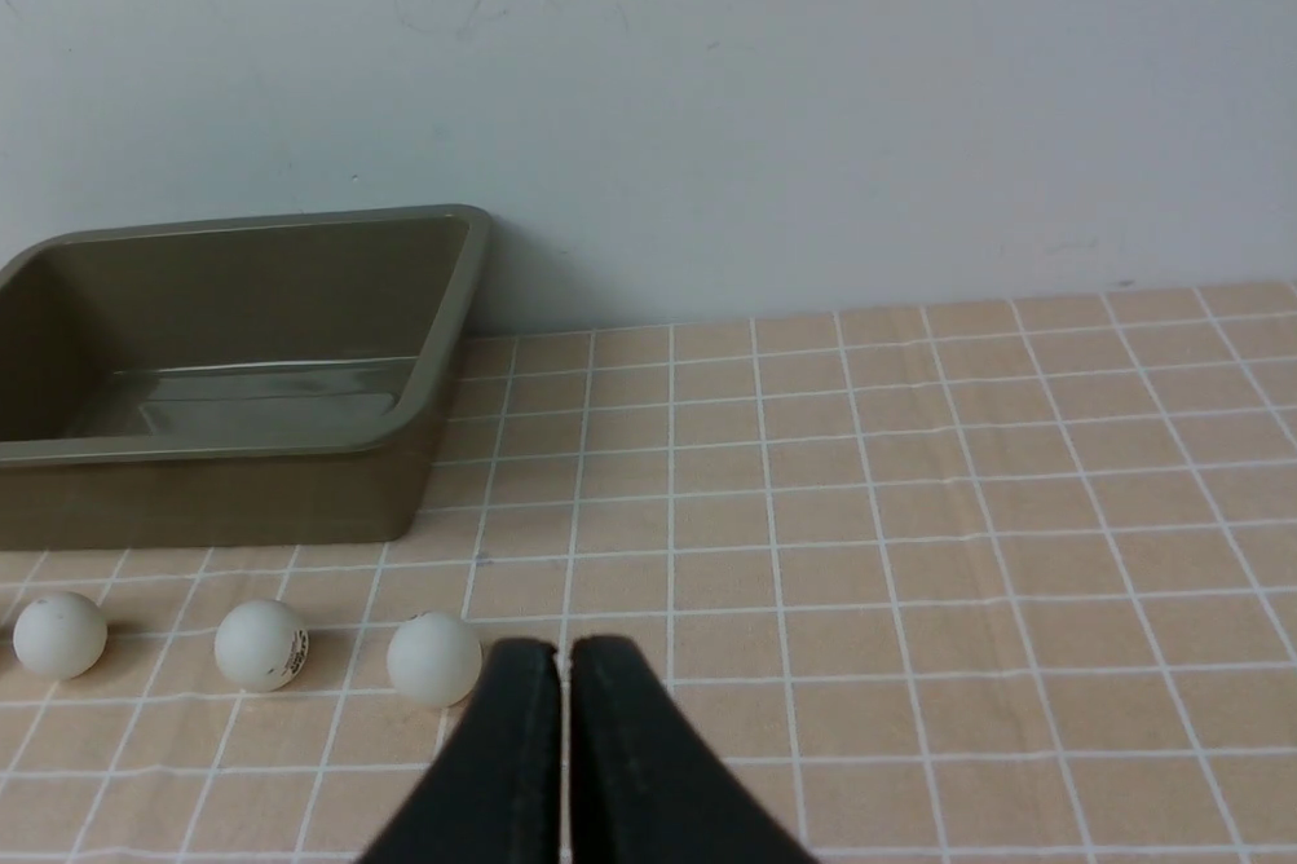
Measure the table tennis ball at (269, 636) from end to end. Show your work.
True size ≈ 3.9 cm
Edges: (227, 679), (294, 612)
Size in pixels = √((294 - 227)² + (679 - 612)²) = 95 px
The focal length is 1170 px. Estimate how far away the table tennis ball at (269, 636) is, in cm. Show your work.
Distance from the camera = focal length × true size / size in pixels = 1170 × 3.9 / 95 = 48.0 cm
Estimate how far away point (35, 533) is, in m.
0.62
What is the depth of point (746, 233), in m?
0.67
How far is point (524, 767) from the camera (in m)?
0.09
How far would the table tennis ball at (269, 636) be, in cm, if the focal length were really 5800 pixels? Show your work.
Distance from the camera = focal length × true size / size in pixels = 5800 × 3.9 / 95 = 238.1 cm
